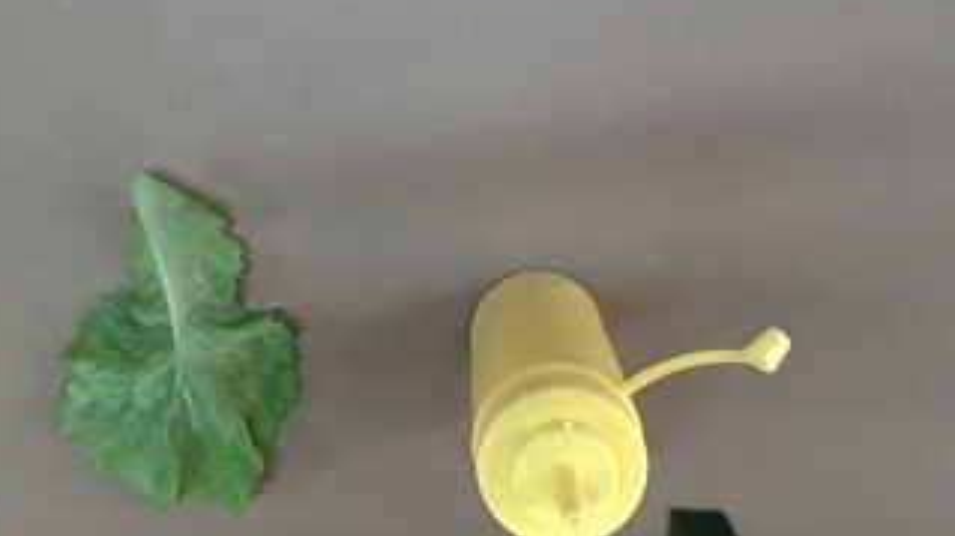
(1) Width of the leaf please. Roughly is fine.
Solution: Approximately 0.11 m
(2) Which is further into the scene, the leaf or the yellow squeeze bottle?
Solution: The leaf
